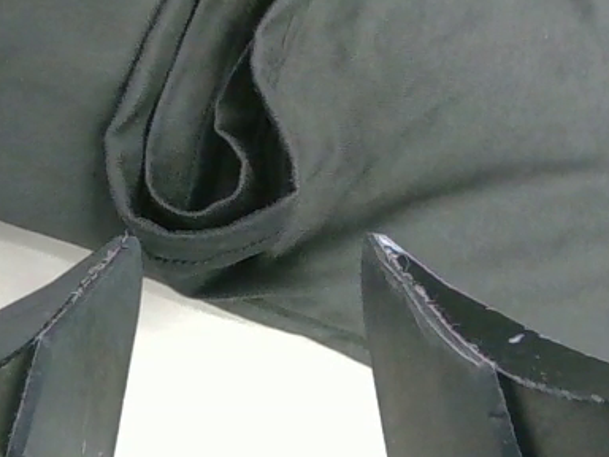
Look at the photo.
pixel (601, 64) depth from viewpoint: 21.5 cm
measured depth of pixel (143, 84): 16.3 cm
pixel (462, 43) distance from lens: 19.9 cm
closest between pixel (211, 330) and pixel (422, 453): Pixel (422, 453)
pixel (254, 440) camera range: 20.9 cm
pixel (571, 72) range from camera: 21.2 cm
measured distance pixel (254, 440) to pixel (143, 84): 12.1 cm
